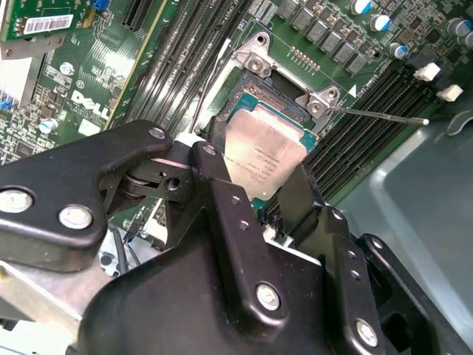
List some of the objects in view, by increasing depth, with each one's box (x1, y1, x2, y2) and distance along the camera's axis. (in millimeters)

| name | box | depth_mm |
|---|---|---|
| silver metal heatsink | [0, 57, 41, 109] | 182 |
| green motherboard | [0, 0, 473, 203] | 182 |

